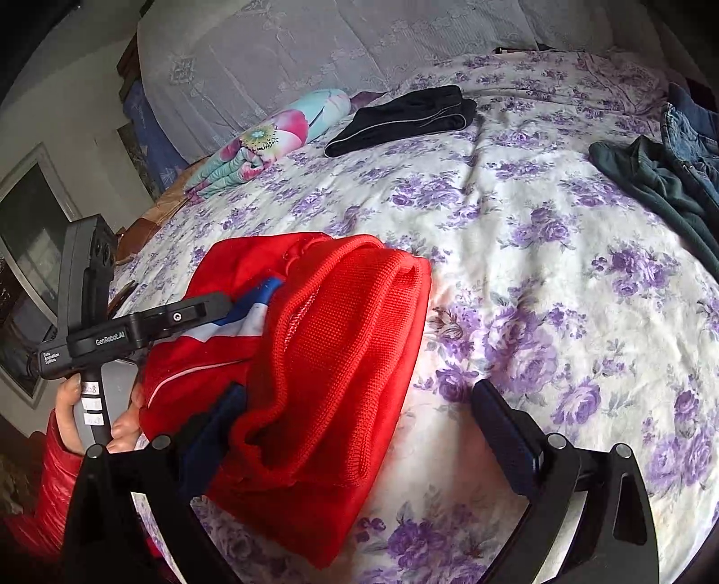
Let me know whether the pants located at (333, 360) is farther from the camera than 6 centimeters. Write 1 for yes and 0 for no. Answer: 1
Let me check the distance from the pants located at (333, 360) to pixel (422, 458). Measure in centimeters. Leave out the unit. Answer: 5.2
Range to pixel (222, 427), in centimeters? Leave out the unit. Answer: 8.4
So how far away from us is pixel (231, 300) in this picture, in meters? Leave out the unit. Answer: 0.159
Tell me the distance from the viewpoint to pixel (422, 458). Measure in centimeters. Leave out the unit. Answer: 9.4
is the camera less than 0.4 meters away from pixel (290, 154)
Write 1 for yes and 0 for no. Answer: 0
